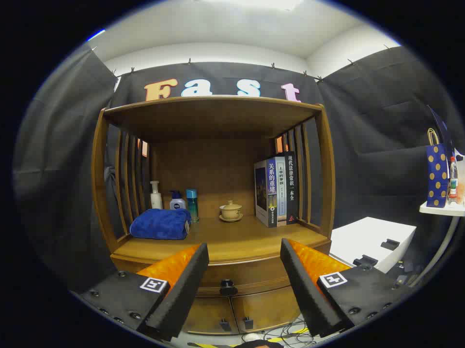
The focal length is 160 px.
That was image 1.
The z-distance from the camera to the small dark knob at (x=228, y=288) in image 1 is 28 centimeters.
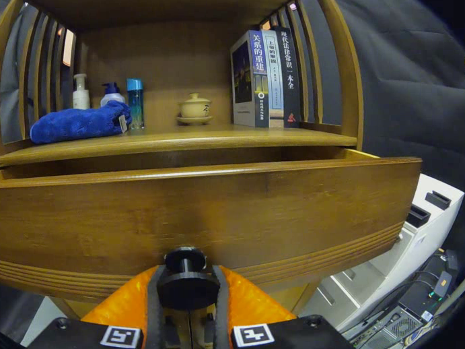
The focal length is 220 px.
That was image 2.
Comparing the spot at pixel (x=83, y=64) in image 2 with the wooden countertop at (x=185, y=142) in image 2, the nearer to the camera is the wooden countertop at (x=185, y=142) in image 2.
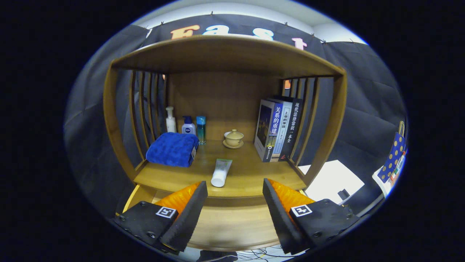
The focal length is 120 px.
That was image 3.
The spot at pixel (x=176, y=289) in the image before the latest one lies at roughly 11 centimeters from the camera.
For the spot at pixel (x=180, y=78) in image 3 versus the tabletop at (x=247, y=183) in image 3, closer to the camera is the tabletop at (x=247, y=183) in image 3.
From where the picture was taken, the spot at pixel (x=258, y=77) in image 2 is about 44 centimeters away.
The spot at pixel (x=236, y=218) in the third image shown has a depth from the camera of 29 centimeters.
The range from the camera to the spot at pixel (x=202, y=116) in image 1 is 48 centimeters.
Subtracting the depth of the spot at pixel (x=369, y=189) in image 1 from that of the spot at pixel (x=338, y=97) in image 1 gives 21 centimeters.
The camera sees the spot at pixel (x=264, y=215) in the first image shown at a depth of 56 centimeters.
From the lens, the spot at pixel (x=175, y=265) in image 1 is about 10 centimeters away.
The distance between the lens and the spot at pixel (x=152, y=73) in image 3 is 33 centimeters.
